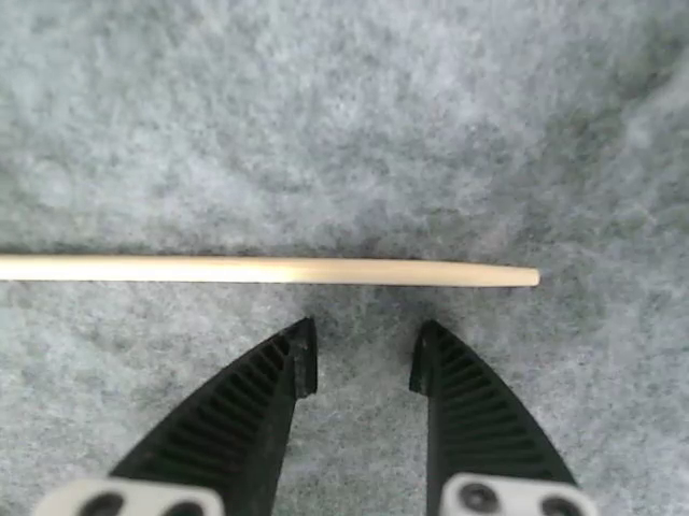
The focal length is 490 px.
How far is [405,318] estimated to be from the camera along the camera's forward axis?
119 mm

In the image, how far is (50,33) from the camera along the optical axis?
0.314 feet

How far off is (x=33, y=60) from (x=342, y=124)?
6.3 centimetres

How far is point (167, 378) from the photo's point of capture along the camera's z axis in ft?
0.41

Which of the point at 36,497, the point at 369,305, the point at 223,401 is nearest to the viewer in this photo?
the point at 223,401

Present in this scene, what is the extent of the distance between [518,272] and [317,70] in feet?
0.21

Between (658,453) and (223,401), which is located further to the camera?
(658,453)

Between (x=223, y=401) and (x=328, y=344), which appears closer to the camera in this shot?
(x=223, y=401)

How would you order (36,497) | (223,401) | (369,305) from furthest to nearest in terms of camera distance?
(36,497)
(369,305)
(223,401)

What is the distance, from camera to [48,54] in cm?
9.7

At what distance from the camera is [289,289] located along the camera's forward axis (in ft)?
0.38

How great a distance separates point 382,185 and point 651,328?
0.07 meters

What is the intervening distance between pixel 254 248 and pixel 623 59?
0.284 feet

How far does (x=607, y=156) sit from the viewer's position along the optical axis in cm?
10.5

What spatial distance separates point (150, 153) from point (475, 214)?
0.236ft

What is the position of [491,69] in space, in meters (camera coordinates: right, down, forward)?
(0.031, -0.037, 0.099)

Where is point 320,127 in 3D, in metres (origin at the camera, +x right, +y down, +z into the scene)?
(-0.004, -0.026, 0.103)

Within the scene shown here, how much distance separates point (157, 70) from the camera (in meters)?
0.10

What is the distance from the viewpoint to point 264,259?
0.11 metres

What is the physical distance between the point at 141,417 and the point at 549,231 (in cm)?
11.3

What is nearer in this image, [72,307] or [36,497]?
[72,307]

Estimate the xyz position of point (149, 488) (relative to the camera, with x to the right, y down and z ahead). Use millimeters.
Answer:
(-28, 35, 72)

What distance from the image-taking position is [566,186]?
4.23 inches
